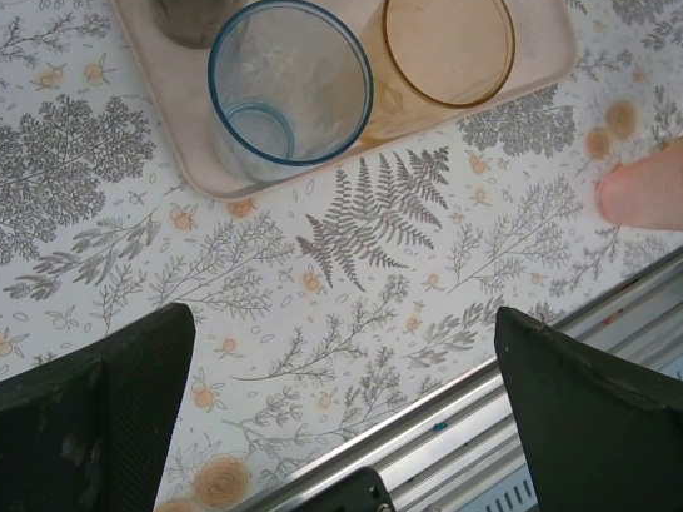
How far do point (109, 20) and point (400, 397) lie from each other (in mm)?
364

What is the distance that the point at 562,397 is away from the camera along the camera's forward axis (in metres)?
0.103

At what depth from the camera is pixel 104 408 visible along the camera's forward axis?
94mm

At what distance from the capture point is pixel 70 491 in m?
0.083

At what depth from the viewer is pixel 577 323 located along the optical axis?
471mm

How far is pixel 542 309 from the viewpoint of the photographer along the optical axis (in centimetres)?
45.8

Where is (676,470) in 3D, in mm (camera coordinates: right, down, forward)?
(47, 30, 69)

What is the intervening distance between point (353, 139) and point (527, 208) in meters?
0.264

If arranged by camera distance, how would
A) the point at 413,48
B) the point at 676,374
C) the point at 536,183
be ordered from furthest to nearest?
the point at 676,374
the point at 536,183
the point at 413,48

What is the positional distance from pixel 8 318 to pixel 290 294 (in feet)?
0.634

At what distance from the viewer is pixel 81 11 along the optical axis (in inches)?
13.30

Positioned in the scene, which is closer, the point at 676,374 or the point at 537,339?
the point at 537,339

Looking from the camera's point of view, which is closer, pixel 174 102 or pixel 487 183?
pixel 174 102

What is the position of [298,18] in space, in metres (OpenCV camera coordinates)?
(-0.022, -0.122, 0.249)

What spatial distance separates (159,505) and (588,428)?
1.140ft

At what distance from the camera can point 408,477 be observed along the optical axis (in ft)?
1.359

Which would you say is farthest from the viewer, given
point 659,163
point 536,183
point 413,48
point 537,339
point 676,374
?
point 676,374

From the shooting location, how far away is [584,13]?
47.7cm

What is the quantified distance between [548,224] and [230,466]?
349mm

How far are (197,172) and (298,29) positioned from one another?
5.65 inches

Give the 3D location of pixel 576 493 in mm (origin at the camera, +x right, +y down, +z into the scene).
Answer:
(47, 48, 98)

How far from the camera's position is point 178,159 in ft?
1.134

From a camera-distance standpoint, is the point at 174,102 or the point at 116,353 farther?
the point at 174,102
